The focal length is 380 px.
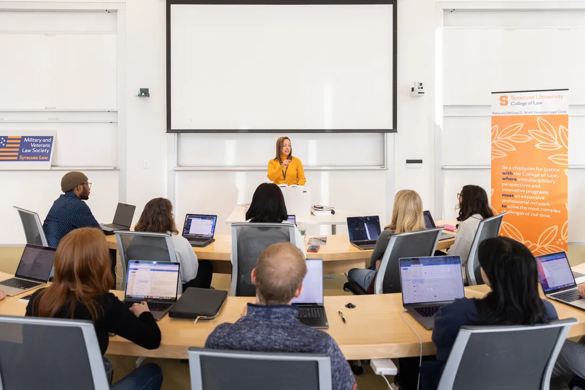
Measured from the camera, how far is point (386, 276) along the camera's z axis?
8.02 ft

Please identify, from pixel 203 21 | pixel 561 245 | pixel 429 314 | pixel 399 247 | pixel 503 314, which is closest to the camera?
pixel 503 314

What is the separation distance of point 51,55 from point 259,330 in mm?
6294

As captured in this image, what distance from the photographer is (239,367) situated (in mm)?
1018

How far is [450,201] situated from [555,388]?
14.4 ft

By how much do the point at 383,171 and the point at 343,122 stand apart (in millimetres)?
969

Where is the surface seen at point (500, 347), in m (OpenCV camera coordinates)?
(0.68, 0.50, 1.24)

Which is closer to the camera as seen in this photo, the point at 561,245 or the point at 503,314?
the point at 503,314

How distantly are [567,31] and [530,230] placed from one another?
11.5 feet

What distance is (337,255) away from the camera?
293 cm

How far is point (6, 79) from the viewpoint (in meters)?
5.67

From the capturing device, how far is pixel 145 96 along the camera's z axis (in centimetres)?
552

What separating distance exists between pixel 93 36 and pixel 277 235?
5109 mm

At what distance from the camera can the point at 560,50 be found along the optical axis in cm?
580

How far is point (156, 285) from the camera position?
1.92m

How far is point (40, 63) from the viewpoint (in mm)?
5684

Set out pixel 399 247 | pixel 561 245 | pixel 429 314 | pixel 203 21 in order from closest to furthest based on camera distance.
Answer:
pixel 429 314 → pixel 399 247 → pixel 561 245 → pixel 203 21

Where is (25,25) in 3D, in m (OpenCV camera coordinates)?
(-3.99, -2.53, 5.70)

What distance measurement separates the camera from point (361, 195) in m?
5.86

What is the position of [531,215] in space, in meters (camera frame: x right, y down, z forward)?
(2.78, 0.24, 4.43)

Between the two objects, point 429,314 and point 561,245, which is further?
point 561,245

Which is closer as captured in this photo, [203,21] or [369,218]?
[369,218]

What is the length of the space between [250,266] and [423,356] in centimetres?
118
